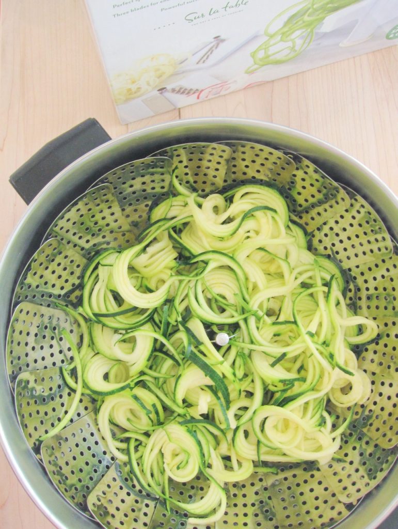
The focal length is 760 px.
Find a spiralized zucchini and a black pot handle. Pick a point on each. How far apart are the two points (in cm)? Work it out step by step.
Spiralized zucchini: pixel (203, 376), depth ~ 50.9 cm
Black pot handle: pixel (57, 157), depth ~ 49.5 cm
Gap across the image ~ 17.2 cm
Depth gap = 50.9 - 49.5 = 1.4 cm
Distance = sqrt(gap across the image**2 + depth gap**2) = sqrt(17.2**2 + 1.4**2) = 17.3 cm
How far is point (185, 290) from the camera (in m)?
0.525
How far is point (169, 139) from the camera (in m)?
0.497
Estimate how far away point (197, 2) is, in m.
0.459
